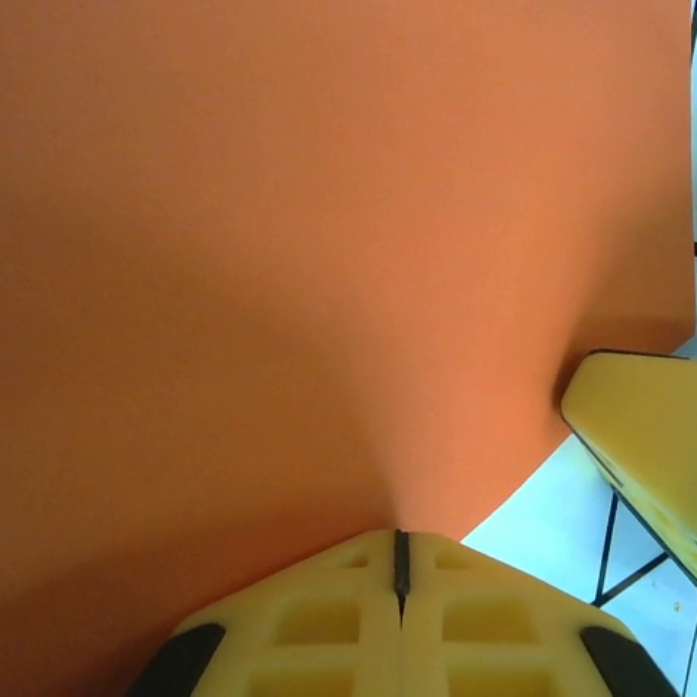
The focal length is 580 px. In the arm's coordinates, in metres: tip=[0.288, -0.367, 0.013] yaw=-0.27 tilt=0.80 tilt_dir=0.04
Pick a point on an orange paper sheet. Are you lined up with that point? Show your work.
Orange paper sheet: at (282, 262)
Going straight down, the gripper lands at: (397, 558)
Gap right in the picture ≈ -0.020 m
Gap up in the picture ≈ 0.050 m
Picture right, in the arm's axes = (cos(yaw), sin(yaw)) = (cos(-0.27), sin(-0.27)) = (0.964, -0.267)
Picture up, in the arm's axes = (-sin(yaw), cos(yaw)) = (0.267, 0.964)
Move = gap right * picture right + gap up * picture up = -0.020 * (0.964, -0.267) + 0.050 * (0.267, 0.964) = (-0.006, 0.054) m
Target = tip + move = (0.288, -0.367) + (-0.006, 0.054) = (0.282, -0.313) m
Length of the move = sqrt((-0.006)^2 + 0.054^2) = 0.054 m
Lined up (within 0.02 m)? 0.054 >= 0.02, so no
